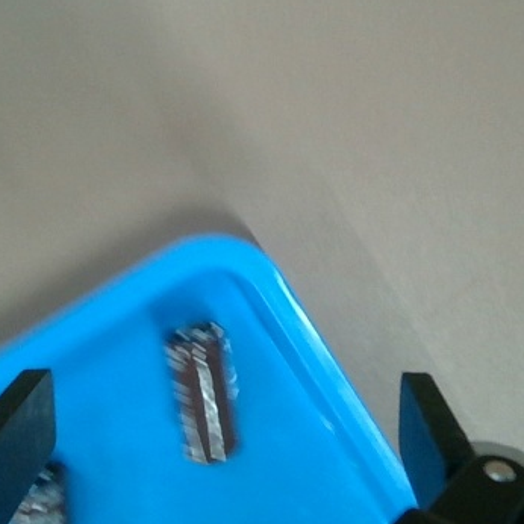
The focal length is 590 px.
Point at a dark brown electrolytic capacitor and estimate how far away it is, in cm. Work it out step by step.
Location: (196, 349)
Edges: (192, 325), (218, 461)
Size in the image = sqrt((218 - 192)**2 + (461 - 325)**2) = 138 px
True size ~ 7.0 cm
Depth = focal length * true size / size in the image = 590 * 7.0 / 138 = 29.9 cm
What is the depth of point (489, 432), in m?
0.31
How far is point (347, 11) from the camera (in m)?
0.28
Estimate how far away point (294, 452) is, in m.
0.31
